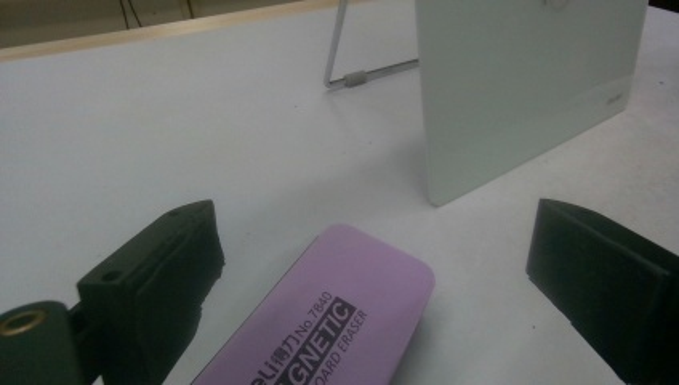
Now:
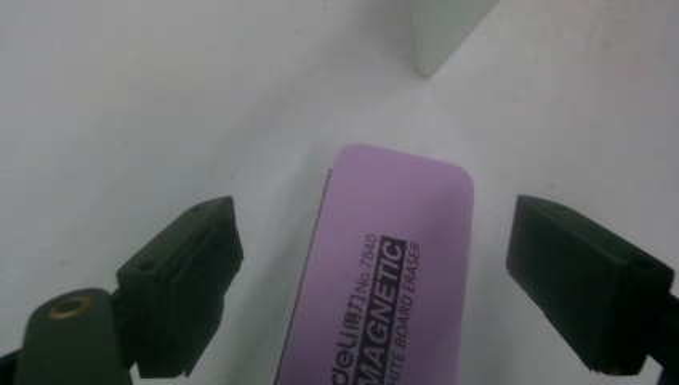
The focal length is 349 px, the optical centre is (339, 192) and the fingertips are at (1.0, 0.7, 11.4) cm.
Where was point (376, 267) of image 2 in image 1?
[320, 319]
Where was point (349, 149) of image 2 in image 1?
[337, 227]
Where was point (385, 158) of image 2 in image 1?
[364, 240]
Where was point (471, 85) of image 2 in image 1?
[475, 222]
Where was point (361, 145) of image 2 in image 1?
[348, 226]
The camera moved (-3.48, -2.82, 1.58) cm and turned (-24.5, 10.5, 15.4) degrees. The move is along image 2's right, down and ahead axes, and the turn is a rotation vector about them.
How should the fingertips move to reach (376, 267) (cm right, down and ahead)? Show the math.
Match in image 1: (320, 319)
Lens distortion: small
Without the rotation = (320, 319) rotated by (24.5, -10.5, -15.4) degrees = (271, 176)
Shift in x = 271 − 376 = -105 px
Pixels from centre = 271 − 339 = -68 px
Depth = (focal length × move right − pixels from centre × move ahead) ÷ shift = (349 × (-3.48) − (-68) × 1.58) ÷ (-105) = (-1214.52 − (-107.44)) ÷ (-105) = -1107.08 ÷ (-105) = 10.5 cm
Right of the camera = (x − centre x) × depth ÷ focal length = (376 − 339) × 10.5 ÷ 349 = 1.1 cm
Down from the camera = (y − centre y) × depth ÷ focal length = (267 − 192) × 10.5 ÷ 349 = 2.3 cm
From the fingertips = (right, down, depth) − fingertips = (1.1, 2.3, 10.5) − (1.0, 0.7, 11.4) = (0.1, 1.6, -0.9) cm
Between the fingers? maybe
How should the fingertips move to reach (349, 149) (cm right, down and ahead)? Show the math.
Match in image 1: (337, 227)
Lens distortion: small
Without the rotation = (337, 227) rotated by (24.5, -10.5, -15.4) degrees = (259, 83)
Shift in x = 259 − 349 = -90 px
Pixels from centre = 259 − 339 = -80 px
Depth = (focal length × move right − pixels from centre × move ahead) ÷ shift = (349 × (-3.48) − (-80) × 1.58) ÷ (-90) = (-1214.52 − (-126.4)) ÷ (-90) = -1088.12 ÷ (-90) = 12.1 cm
Right of the camera = (x − centre x) × depth ÷ focal length = (349 − 339) × 12.1 ÷ 349 = 0.3 cm
Down from the camera = (y − centre y) × depth ÷ focal length = (149 − 192) × 12.1 ÷ 349 = -1.5 cm
From the fingertips = (right, down, depth) − fingertips = (0.3, -1.5, 12.1) − (1.0, 0.7, 11.4) = (-0.7, -2.2, 0.7) cm
Between the fingers? no
